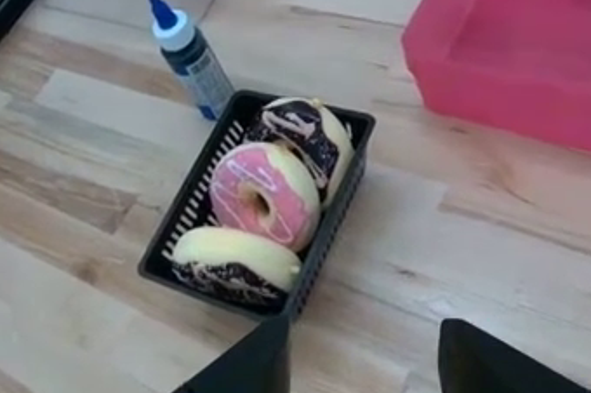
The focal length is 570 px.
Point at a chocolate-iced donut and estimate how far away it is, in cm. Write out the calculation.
Position in the image: (299, 126)
Edge pixels: (266, 104), (345, 173)
Size in pixels = √((345 - 266)² + (173 - 104)²) = 105 px
Actual size ≈ 7.1 cm
Depth = focal length · actual size / size in pixels = 570 · 7.1 / 105 = 38.5 cm
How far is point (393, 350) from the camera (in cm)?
36.4
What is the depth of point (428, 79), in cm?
39.7
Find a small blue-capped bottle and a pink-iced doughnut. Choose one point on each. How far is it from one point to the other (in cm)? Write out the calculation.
Small blue-capped bottle: at (183, 44), depth ≈ 41.5 cm
Pink-iced doughnut: at (261, 188), depth ≈ 36.8 cm
Offset in the image plane ≈ 12.7 cm
Depth offset = 41.5 - 36.8 = 4.7 cm
Total distance = √(offset in the image plane² + depth offset²) = √(12.7² + 4.7²) = 13.5 cm
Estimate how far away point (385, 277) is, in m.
0.39
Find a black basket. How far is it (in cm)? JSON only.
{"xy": [192, 214], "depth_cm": 40.0}
